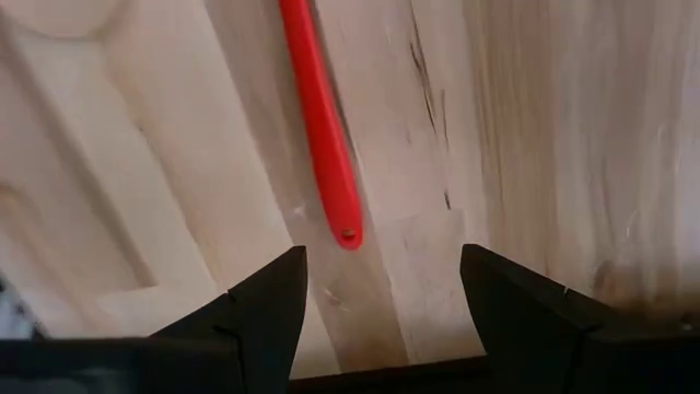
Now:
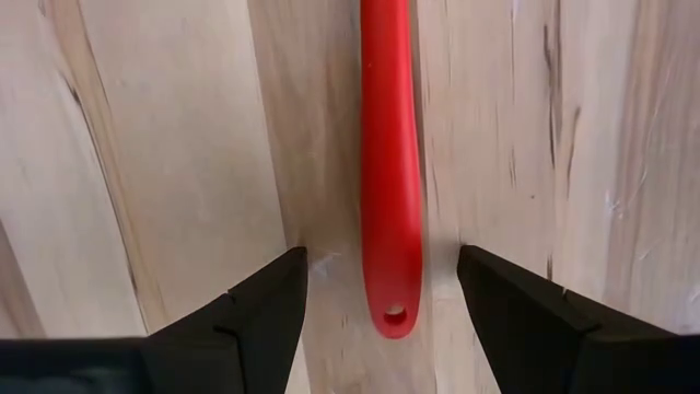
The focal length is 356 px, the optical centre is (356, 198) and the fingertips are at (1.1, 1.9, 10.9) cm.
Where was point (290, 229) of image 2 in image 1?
[276, 191]
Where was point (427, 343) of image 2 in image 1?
[374, 249]
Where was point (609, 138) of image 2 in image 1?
[468, 106]
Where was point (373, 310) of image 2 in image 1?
[335, 234]
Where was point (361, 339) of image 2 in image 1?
[333, 253]
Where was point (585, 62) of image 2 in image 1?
[441, 61]
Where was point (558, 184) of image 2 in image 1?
[440, 142]
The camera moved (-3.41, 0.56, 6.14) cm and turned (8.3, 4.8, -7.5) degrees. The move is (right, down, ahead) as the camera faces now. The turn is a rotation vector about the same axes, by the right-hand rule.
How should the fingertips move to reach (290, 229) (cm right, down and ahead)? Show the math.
In image 1: (276, 191)
Lens distortion: small
With the camera's turn undone = (276, 191) rotated by (-8.3, -4.8, 7.5) degrees = (242, 230)
Disparity in x = 242 - 290 = -48 px
Pixels from centre = 242 - 356 = -114 px
Depth = (focal length × move right - pixels from centre × move ahead) / disparity = (356 × (-3.41) - (-114) × 6.14) / (-48) = (-1213.96 - (-699.96)) / (-48) = -514 / (-48) = 10.7 cm
Right of the camera = (x - centre x) × depth / focal length = (290 - 356) × 10.7 / 356 = -2.0 cm
Down from the camera = (y - centre y) × depth / focal length = (229 - 198) × 10.7 / 356 = 0.9 cm
From the fingertips = (right, down, depth) - fingertips = (-2.0, 0.9, 10.7) - (1.1, 1.9, 10.9) = (-3.1, -1.0, -0.2) cm
Between the fingers? maybe
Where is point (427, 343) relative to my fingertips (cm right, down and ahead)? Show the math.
In image 1: (374, 249)
Lens distortion: small
With the camera's turn undone = (374, 249) rotated by (-8.3, -4.8, 7.5) degrees = (334, 303)
Disparity in x = 334 - 427 = -93 px
Pixels from centre = 334 - 356 = -22 px
Depth = (focal length × move right - pixels from centre × move ahead) / disparity = (356 × (-3.41) - (-22) × 6.14) / (-93) = (-1213.96 - (-135.08)) / (-93) = -1078.88 / (-93) = 11.6 cm
Right of the camera = (x - centre x) × depth / focal length = (427 - 356) × 11.6 / 356 = 2.3 cm
Down from the camera = (y - centre y) × depth / focal length = (343 - 198) × 11.6 / 356 = 4.7 cm
From the fingertips = (right, down, depth) - fingertips = (2.3, 4.7, 11.6) - (1.1, 1.9, 10.9) = (1.2, 2.8, 0.7) cm
Between the fingers? no
